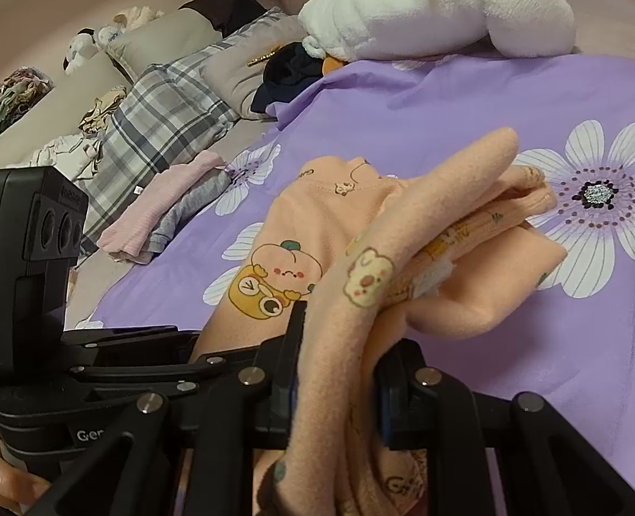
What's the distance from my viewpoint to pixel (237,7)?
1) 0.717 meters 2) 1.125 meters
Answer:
2)
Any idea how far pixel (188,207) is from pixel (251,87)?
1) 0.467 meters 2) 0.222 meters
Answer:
1)
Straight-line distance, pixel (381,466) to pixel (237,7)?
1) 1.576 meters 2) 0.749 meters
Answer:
1)
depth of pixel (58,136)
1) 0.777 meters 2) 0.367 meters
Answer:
1)
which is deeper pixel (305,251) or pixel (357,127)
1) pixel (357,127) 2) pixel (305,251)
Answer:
1)
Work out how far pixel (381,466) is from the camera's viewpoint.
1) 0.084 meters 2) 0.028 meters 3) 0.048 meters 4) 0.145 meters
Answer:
1)
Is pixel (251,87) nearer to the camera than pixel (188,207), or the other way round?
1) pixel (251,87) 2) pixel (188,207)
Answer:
2)
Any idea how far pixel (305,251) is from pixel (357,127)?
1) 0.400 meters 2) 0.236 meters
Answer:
1)
